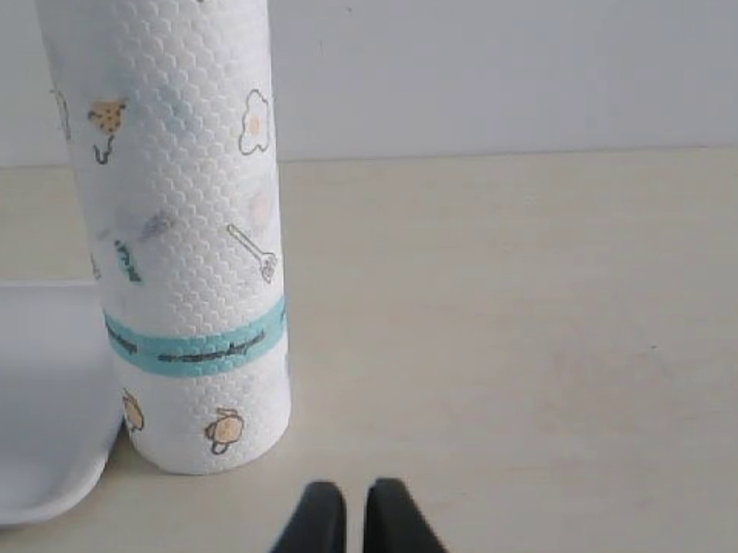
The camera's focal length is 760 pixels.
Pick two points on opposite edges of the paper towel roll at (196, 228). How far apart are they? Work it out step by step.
Physical span ~ 7.7 cm
Edge pixels: (88, 235), (279, 224)
Span in pixels = sqrt((279 - 88)**2 + (235 - 224)**2) = 191 px
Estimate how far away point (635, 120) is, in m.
0.670
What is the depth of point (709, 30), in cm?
62.3
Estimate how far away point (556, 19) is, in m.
0.615
